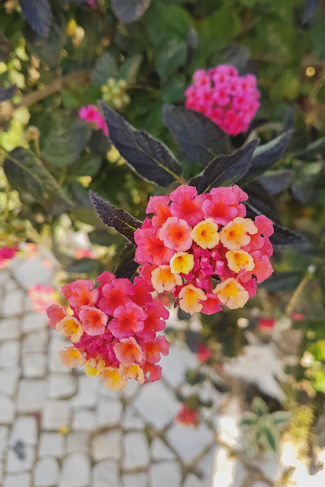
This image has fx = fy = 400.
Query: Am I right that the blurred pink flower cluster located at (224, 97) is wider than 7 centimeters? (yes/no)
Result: no
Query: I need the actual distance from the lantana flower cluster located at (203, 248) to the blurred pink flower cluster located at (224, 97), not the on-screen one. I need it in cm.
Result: 8.3
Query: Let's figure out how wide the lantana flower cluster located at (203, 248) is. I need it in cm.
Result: 3.6
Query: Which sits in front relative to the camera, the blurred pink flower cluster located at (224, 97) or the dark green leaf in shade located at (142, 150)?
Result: dark green leaf in shade
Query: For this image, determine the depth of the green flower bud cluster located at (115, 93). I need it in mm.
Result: 177
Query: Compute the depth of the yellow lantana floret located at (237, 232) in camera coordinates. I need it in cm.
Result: 9.9
